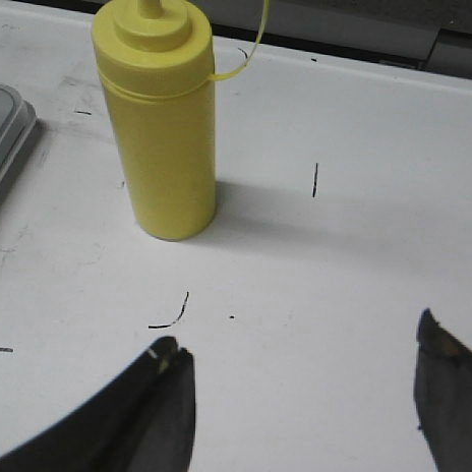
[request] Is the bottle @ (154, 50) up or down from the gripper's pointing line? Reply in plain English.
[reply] For pointing at the bottle @ (154, 50), the required vertical shift in the end effector's frame is up.
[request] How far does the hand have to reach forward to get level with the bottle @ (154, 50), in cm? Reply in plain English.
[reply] Only counting the approach direction, the bottle @ (154, 50) is forward of the fingertip plane by 16.5cm.
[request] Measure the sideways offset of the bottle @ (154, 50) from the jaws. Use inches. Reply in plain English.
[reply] Centering the tool tip on the bottle @ (154, 50) calls for a sideways translation of 2.8in left.
